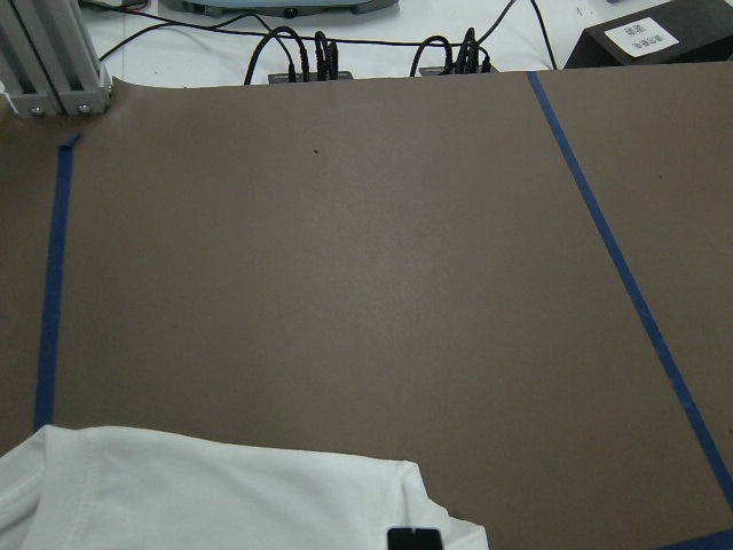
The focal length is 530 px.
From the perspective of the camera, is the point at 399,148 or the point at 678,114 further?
the point at 678,114

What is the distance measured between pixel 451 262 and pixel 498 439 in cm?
12.6

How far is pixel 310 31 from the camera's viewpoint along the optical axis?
650mm

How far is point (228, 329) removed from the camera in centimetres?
34.0

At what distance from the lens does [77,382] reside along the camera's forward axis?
1.027 feet

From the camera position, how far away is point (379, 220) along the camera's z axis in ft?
1.299

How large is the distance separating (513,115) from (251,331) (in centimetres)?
30.0

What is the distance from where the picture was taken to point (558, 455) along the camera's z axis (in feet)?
1.060

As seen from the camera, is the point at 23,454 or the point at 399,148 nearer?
the point at 23,454

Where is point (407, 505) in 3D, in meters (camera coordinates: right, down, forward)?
(0.022, 0.130, 0.296)

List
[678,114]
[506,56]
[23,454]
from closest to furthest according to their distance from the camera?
[23,454] < [678,114] < [506,56]

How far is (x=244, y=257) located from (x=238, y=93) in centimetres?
16.1

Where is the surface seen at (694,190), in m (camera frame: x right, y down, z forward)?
(0.277, -0.070, 0.448)

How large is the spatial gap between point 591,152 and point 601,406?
8.87 inches

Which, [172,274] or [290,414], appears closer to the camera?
[290,414]

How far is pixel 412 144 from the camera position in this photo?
0.438 metres

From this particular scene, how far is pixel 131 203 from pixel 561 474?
1.110ft

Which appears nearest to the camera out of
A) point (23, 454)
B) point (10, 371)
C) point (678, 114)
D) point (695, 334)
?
point (23, 454)

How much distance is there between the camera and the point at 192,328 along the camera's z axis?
338mm

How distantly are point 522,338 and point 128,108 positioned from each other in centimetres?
34.9

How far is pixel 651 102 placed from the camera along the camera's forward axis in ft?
1.639

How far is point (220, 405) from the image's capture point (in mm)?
316

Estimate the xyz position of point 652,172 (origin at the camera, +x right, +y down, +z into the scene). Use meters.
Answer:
(0.244, -0.087, 0.454)
